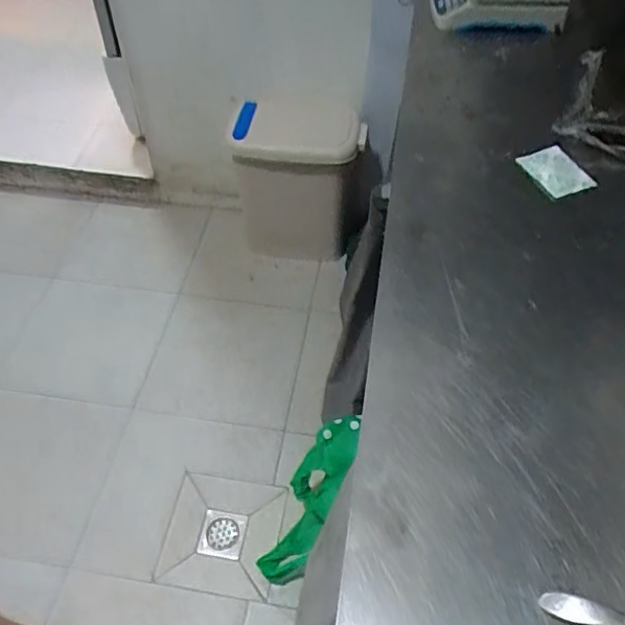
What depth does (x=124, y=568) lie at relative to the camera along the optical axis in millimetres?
1253

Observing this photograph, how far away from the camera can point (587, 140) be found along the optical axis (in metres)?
0.797

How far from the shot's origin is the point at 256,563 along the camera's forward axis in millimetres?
1242

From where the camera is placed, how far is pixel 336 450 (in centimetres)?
121.1

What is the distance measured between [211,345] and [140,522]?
1.917 ft

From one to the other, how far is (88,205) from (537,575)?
182.9cm

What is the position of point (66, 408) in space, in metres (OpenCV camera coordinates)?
(-0.632, 0.246, 1.506)

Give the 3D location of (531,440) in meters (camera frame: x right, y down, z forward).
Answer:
(0.207, 0.121, 0.553)

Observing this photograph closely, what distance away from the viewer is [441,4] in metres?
1.024

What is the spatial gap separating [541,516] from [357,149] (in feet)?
3.498

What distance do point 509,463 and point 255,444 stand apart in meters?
0.968

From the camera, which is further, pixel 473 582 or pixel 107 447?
pixel 107 447

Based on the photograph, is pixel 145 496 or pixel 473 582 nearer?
pixel 473 582

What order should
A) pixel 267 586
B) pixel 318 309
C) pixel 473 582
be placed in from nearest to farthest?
pixel 473 582, pixel 267 586, pixel 318 309

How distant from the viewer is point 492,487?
0.525 metres

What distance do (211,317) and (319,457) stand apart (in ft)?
2.184

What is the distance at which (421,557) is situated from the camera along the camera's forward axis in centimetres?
49.1

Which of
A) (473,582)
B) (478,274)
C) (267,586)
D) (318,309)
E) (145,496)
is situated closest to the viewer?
(473,582)

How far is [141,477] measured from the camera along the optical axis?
1.400 m

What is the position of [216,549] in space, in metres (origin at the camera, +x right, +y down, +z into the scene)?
(-0.209, 0.517, 1.279)

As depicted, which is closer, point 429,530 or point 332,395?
point 429,530

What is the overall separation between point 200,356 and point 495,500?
1.366 m

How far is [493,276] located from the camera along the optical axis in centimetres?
67.2
